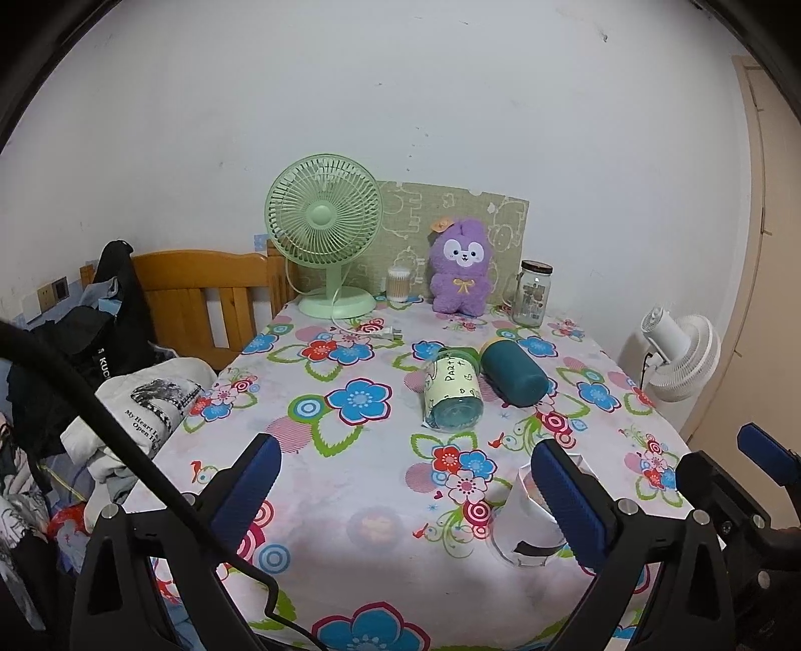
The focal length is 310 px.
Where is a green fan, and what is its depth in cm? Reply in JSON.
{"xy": [324, 209], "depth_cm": 48.0}
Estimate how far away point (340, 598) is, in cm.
16.9
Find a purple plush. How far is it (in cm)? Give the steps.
Location: (460, 256)
Edge pixels: (432, 267), (488, 267)
Apparent size = 488 - 432 = 56 px
Physical size ≈ 12.7 cm
Depth = focal length * physical size / apparent size = 310 * 12.7 / 56 = 70.3 cm
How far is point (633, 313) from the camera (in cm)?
78.8
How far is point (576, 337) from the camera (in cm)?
63.9
